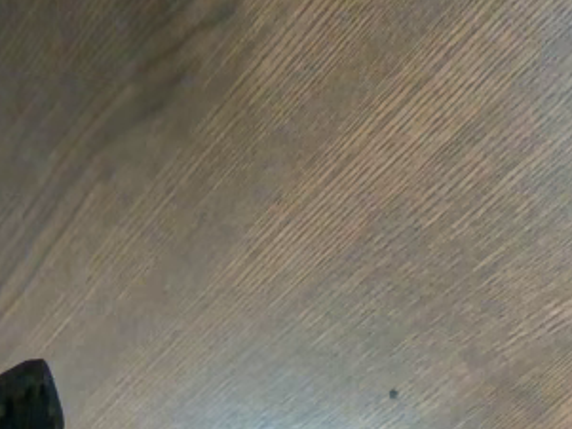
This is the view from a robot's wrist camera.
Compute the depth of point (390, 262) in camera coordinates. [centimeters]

26.5

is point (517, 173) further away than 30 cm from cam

No.

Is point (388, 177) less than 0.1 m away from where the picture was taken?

No.

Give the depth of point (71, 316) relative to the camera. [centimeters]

32.8

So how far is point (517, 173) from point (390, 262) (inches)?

2.6

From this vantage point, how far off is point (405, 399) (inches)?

11.4

